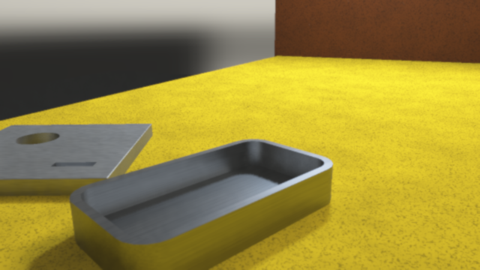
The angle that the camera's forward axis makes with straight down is 73°.
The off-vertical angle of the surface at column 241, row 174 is 90°.
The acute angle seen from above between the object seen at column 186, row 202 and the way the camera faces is 47°.
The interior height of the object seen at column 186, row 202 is 2 cm.
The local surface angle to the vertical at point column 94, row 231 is 0°.
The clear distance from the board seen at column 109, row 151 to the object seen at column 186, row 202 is 4 cm.
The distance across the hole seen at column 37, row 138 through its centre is 4 cm.
